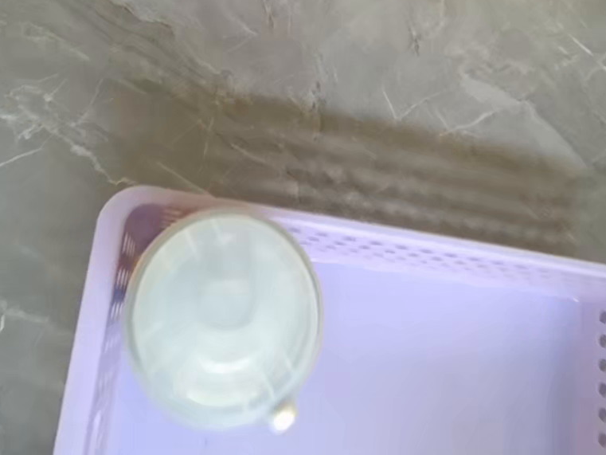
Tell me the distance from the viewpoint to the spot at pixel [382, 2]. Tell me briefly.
The camera is 14.6 inches from the spot at pixel [382, 2].

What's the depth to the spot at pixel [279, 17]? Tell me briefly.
Around 13.6 inches.

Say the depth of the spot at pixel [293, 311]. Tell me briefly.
7.1 inches.

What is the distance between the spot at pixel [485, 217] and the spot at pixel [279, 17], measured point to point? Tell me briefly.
It's about 7.6 inches.

